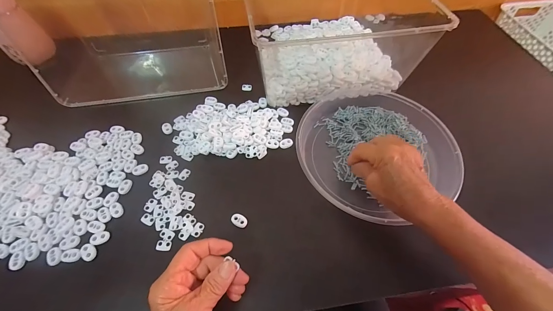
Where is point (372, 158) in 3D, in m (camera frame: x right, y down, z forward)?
(0.113, 0.003, 0.291)

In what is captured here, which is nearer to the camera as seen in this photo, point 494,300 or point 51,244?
point 494,300

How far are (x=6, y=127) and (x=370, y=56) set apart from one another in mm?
660

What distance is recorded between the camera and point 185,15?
56.1cm

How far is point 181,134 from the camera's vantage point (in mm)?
406

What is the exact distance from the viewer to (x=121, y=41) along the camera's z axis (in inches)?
21.38

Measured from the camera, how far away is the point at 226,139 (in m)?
0.40

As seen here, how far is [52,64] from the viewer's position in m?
0.50

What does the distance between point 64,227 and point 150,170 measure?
0.12 m

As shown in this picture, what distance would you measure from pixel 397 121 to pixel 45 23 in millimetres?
699

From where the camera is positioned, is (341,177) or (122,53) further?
(122,53)

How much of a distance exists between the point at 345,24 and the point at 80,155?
0.59 meters

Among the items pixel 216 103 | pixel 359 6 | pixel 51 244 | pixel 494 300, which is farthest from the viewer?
pixel 359 6

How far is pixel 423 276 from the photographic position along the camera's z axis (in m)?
0.32

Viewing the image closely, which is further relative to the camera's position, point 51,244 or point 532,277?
point 51,244

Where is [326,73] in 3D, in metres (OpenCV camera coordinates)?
(0.084, -0.136, 0.410)

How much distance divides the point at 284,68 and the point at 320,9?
0.29 metres

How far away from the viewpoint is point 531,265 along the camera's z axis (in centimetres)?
22.4

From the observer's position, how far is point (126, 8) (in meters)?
0.53

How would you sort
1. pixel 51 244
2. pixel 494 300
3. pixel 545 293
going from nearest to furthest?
pixel 545 293 < pixel 494 300 < pixel 51 244

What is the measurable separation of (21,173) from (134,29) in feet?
1.25

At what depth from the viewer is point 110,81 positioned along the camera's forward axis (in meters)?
0.54

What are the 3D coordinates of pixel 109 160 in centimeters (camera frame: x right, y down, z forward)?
(-25.7, 0.8, 38.0)
